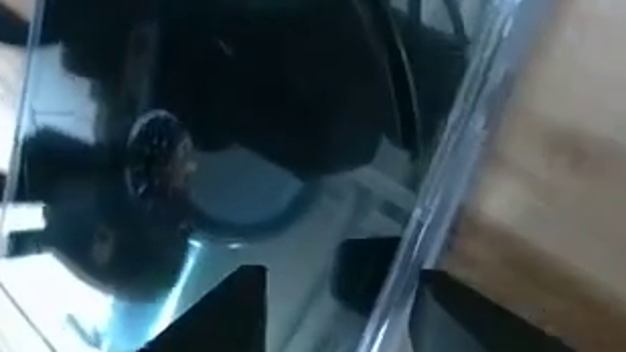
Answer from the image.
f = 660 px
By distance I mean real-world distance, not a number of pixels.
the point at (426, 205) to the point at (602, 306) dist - 3.1 cm
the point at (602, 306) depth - 9.2 cm
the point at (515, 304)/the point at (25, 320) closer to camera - The point at (515, 304)
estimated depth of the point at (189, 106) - 14.7 cm
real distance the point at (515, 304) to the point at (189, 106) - 8.3 cm
